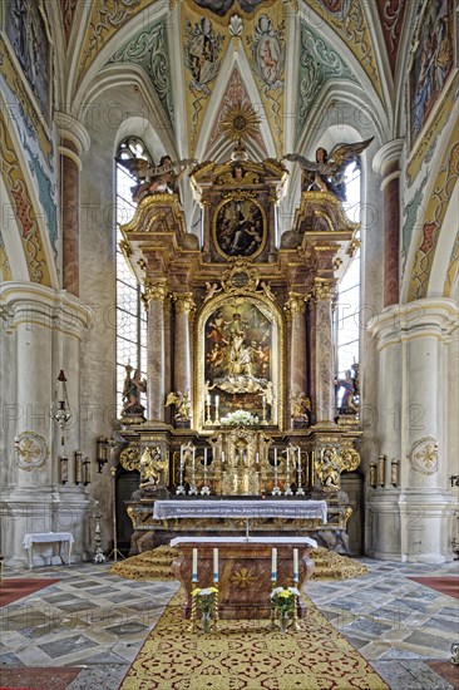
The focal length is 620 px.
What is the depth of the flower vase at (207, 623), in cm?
553.5
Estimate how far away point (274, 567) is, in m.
5.709
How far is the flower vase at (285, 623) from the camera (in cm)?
556.6
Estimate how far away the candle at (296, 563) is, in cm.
572.7
